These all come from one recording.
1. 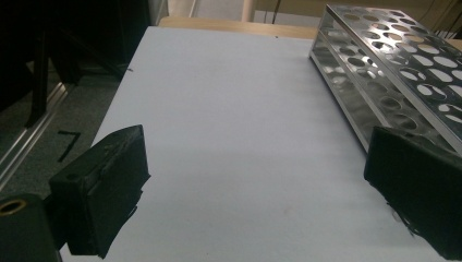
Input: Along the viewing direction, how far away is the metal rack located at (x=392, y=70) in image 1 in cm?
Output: 18.8
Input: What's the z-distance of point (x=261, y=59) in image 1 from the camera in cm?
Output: 32.7
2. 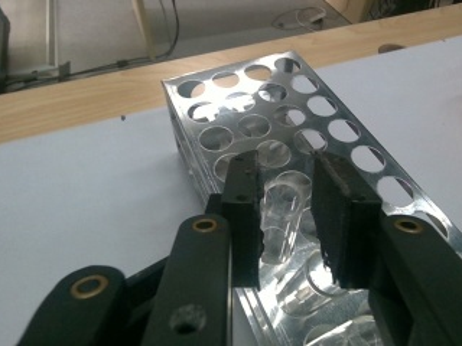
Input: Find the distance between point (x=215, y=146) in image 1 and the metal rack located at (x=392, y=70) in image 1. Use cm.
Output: 15.8
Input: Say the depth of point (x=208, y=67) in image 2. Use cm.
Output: 37.8
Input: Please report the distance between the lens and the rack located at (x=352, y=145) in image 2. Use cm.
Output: 17.3
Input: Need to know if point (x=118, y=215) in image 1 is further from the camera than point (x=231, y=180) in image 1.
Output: no
